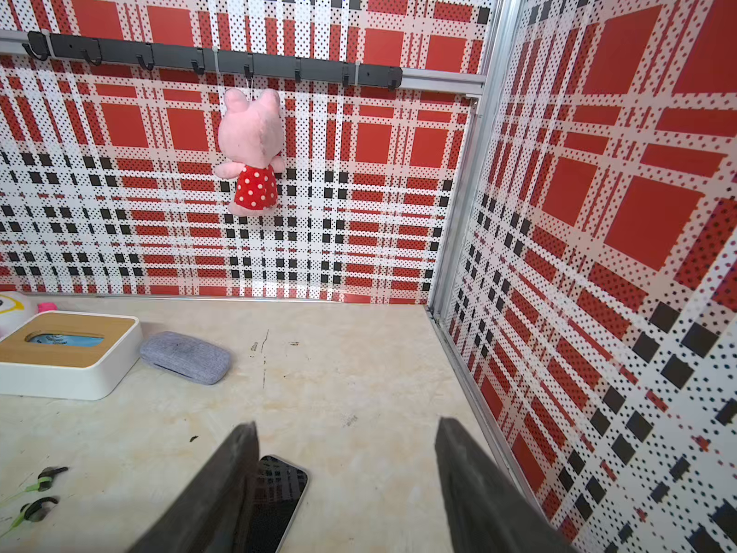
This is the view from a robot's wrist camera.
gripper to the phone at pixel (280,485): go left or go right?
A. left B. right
A
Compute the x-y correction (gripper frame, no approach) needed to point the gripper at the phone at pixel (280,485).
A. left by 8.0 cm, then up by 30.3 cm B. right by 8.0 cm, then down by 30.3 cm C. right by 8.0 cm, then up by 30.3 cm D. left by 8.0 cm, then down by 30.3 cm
D
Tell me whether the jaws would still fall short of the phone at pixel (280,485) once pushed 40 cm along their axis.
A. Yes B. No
B
